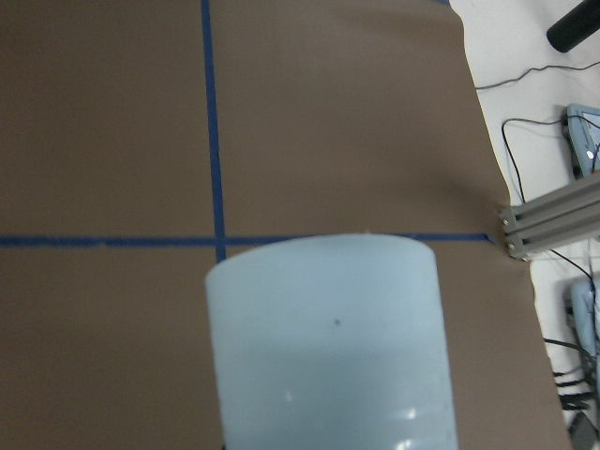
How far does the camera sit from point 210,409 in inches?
14.40

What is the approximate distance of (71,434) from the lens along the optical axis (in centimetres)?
32.3

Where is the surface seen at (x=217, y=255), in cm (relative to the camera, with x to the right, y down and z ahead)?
(-8.0, 3.0, 41.0)

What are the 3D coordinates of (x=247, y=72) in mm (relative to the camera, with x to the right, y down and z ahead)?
(-62, -172, 494)

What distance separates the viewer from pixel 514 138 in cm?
81.3

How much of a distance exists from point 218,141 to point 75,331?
0.222m

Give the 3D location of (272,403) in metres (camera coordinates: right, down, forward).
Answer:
(-0.006, 0.037, 0.088)

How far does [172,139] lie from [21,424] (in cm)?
26.9

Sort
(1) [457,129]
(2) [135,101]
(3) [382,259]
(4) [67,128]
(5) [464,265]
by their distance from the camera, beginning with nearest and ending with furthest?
(3) [382,259] → (4) [67,128] → (2) [135,101] → (5) [464,265] → (1) [457,129]

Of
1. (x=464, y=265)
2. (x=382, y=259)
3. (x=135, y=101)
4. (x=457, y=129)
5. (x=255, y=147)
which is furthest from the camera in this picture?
(x=457, y=129)

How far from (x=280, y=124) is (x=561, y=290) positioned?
55.7 cm

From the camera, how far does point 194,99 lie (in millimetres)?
455

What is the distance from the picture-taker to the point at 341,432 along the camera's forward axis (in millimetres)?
85

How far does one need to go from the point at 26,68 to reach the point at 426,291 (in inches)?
17.25

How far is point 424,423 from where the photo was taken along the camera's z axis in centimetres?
9.1

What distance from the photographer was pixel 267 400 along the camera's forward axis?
0.292ft

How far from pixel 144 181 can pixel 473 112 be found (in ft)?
1.540

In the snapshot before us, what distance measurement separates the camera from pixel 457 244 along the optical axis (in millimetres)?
531

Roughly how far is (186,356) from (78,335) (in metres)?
0.087

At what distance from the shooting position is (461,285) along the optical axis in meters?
0.513

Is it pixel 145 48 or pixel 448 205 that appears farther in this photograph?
pixel 448 205

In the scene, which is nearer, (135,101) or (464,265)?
(135,101)

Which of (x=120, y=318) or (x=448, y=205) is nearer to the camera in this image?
(x=120, y=318)
